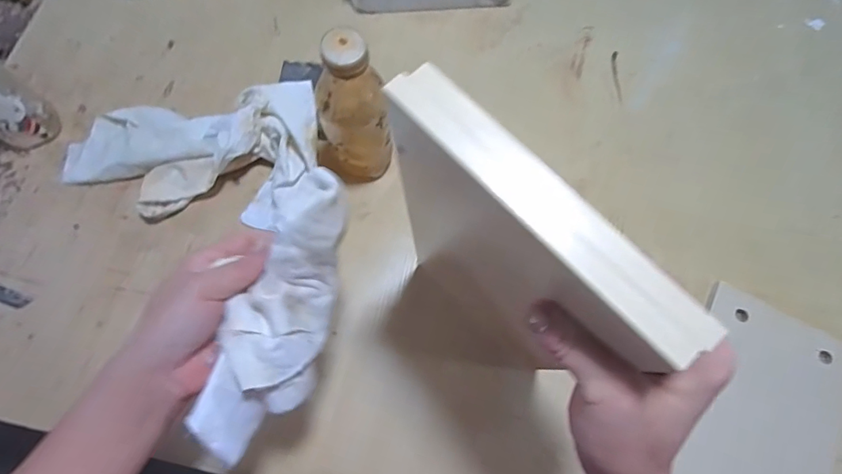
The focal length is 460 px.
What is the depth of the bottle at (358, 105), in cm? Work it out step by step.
Opposite edges: (350, 28), (356, 183)
Actual size ≈ 16.2 cm
Size in pixels = √((356 - 350)² + (183 - 28)²) = 155 px
Distance from the camera = focal length × actual size / size in pixels = 460 × 16.2 / 155 = 48.1 cm
